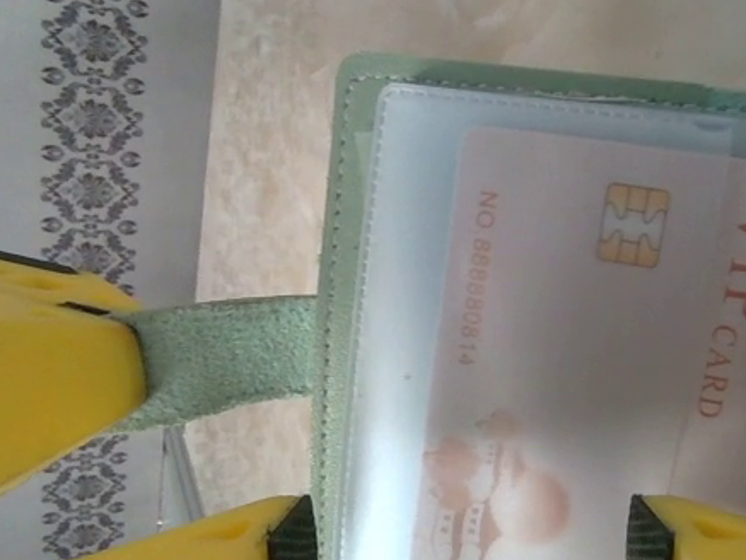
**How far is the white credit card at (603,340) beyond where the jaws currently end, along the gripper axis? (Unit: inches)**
0.8 inches

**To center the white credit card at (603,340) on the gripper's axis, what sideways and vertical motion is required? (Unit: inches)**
0.8 inches right, 0.7 inches up

